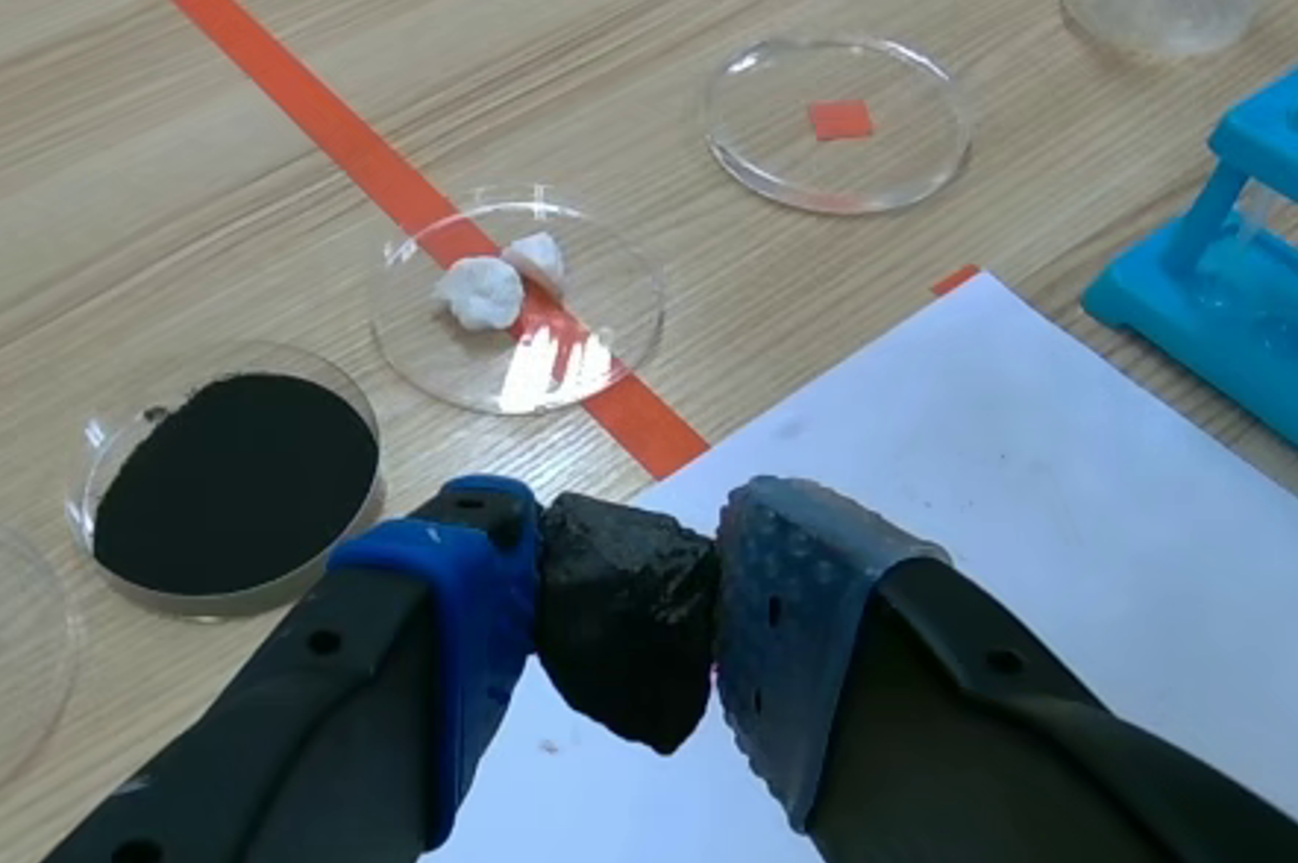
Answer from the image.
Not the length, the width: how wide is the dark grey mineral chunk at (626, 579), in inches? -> 0.8 in or so.
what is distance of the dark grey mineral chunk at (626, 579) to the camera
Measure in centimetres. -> Approximately 13.9 cm.
